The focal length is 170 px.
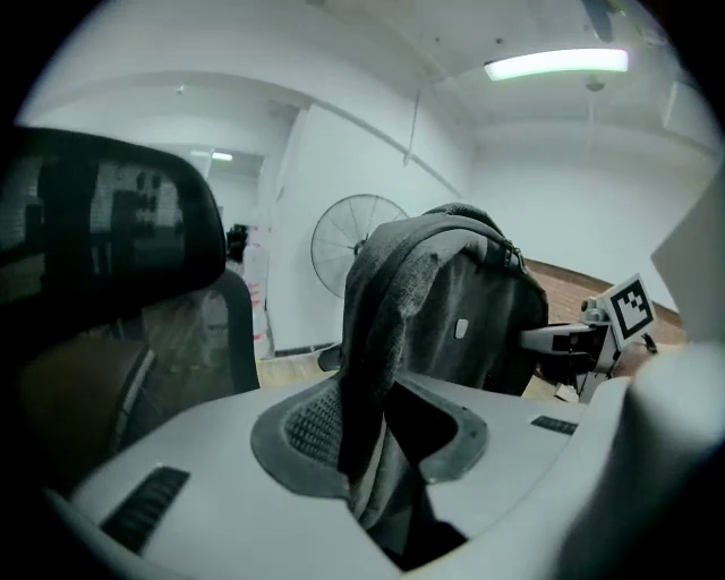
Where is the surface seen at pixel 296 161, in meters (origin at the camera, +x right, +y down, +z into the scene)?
(-0.497, -0.921, 1.029)

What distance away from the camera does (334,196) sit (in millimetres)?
1277

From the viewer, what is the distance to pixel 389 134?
50.05 inches

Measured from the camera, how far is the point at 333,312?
1619 mm

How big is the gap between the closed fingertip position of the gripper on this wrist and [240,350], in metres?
0.287

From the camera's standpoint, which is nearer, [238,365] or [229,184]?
[238,365]

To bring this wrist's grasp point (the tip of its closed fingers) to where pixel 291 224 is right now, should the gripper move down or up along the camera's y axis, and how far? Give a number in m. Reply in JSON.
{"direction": "up", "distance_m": 0.525}

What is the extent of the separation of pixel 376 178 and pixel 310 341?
5.443 ft

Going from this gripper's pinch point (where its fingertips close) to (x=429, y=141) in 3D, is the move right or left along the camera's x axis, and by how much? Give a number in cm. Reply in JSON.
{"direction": "right", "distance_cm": 73.5}

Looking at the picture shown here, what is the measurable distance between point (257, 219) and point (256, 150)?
57.28 inches

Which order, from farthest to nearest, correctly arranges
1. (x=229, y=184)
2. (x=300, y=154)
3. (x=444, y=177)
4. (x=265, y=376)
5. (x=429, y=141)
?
(x=229, y=184), (x=444, y=177), (x=429, y=141), (x=265, y=376), (x=300, y=154)

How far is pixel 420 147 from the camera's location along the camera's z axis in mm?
1506

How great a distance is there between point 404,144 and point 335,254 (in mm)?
1355

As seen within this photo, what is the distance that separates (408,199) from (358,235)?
35.93 inches

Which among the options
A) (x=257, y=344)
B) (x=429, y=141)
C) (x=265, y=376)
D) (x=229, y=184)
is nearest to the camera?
(x=265, y=376)

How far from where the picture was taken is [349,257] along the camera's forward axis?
124.9cm

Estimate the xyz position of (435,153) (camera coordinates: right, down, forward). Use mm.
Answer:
(838, -1601, 1640)

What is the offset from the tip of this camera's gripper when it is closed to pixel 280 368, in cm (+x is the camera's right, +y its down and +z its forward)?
(-73.1, 63.9, 119.4)

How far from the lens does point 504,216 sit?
1.891 metres

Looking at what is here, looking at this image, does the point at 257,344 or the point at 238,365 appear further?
the point at 257,344

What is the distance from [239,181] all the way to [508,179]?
21.645ft

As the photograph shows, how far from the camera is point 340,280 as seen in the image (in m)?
1.305

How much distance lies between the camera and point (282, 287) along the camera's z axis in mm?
1286

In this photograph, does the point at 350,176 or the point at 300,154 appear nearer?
the point at 300,154

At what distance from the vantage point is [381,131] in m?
1.227

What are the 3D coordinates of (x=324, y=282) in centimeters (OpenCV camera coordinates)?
(-29.9, -4.1, 125.3)

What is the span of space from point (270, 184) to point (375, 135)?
205.8 cm
